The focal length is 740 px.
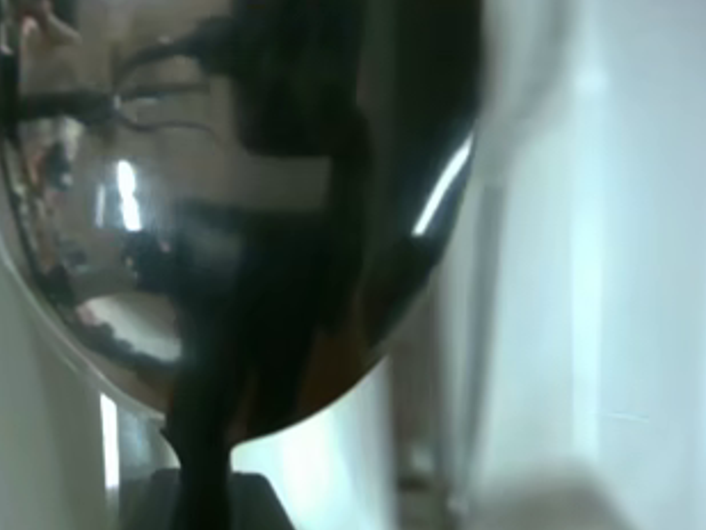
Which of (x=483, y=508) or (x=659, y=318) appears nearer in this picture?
(x=659, y=318)

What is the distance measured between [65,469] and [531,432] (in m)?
0.157

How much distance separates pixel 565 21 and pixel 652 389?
114 mm

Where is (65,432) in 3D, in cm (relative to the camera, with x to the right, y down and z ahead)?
(-8.8, 5.2, 21.8)

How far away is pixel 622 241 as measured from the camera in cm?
24.6

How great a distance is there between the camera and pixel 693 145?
0.704ft

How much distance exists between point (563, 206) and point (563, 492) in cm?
10.1

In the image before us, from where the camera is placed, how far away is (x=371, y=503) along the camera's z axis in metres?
0.225

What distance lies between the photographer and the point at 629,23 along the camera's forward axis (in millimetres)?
223

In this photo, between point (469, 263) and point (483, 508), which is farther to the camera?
point (483, 508)

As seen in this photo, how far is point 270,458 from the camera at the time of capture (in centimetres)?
23.7

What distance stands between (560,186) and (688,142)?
41mm

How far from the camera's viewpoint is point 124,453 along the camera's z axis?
0.741 feet

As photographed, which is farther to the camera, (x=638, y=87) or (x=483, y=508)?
(x=483, y=508)

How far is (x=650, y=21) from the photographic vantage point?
217 mm

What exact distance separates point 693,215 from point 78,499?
197 mm

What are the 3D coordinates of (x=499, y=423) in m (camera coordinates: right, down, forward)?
(0.047, 0.053, 0.267)

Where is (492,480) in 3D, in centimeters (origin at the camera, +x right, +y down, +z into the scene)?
(4.6, 7.4, 27.2)

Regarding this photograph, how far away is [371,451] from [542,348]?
73 millimetres

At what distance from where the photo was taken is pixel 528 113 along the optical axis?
0.236 metres

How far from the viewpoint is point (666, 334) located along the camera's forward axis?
0.239 m
